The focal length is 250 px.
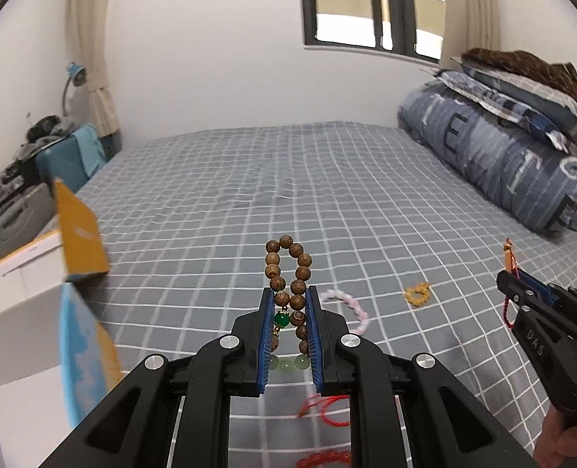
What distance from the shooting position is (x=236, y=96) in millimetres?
966

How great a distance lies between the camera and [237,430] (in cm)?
17.7

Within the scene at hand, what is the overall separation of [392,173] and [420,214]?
25.2cm

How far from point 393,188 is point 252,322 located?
0.66 metres

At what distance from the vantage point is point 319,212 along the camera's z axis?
0.54 metres

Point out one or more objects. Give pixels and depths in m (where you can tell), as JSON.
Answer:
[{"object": "brown wooden bead bracelet", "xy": [288, 263]}, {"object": "red bead bracelet", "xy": [317, 460]}, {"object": "grey checked bedsheet", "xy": [290, 184], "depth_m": 0.668}, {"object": "teal suitcase", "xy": [71, 160]}, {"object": "folded blue quilt", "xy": [501, 168]}, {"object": "pink bead bracelet", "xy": [352, 305]}]

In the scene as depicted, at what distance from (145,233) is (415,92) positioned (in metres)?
1.22

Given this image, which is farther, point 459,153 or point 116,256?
point 459,153

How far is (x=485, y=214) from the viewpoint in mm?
515

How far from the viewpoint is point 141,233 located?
485mm

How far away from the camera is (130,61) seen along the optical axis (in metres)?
0.78

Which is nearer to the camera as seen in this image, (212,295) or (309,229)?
(212,295)

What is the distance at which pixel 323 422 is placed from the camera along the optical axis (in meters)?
0.18

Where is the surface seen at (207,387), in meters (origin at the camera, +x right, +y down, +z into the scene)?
(-0.022, 0.041, 0.054)

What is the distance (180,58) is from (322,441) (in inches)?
51.44

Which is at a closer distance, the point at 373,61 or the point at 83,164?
the point at 83,164

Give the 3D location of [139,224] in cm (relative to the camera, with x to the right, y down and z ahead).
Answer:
(-36.3, -2.4, 52.0)

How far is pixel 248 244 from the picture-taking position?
442mm
